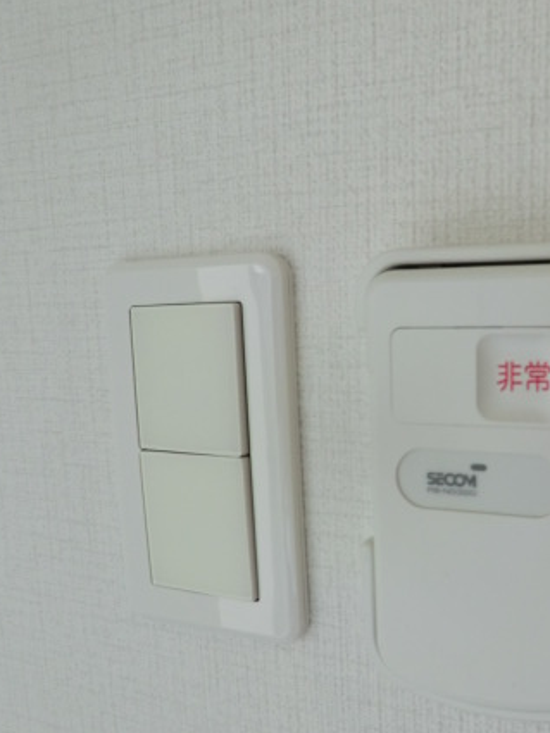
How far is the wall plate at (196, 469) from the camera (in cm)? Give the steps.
Opposite edges: (198, 256), (216, 629)
True span ≈ 11.6 cm
Span in pixels = √((216 - 198)² + (629 - 256)²) = 373 px
Focal length ≈ 770 px
Depth = focal length · true span / span in pixels = 770 · 11.6 / 373 = 23.9 cm
